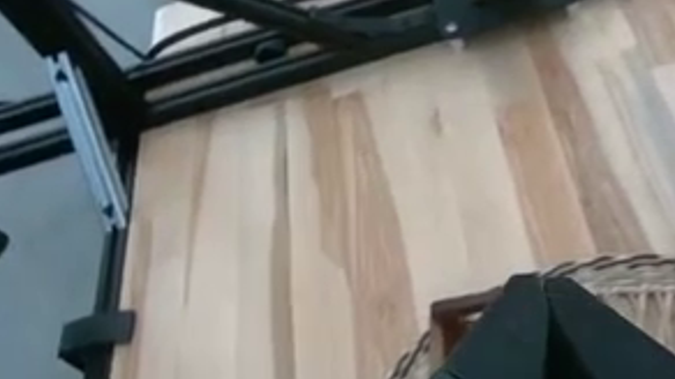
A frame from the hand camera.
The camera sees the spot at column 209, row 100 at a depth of 0.722 metres.
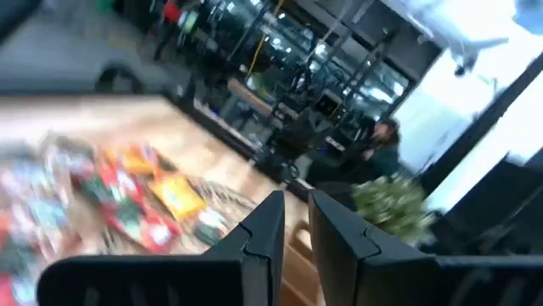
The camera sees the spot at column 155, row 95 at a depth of 0.692 metres.
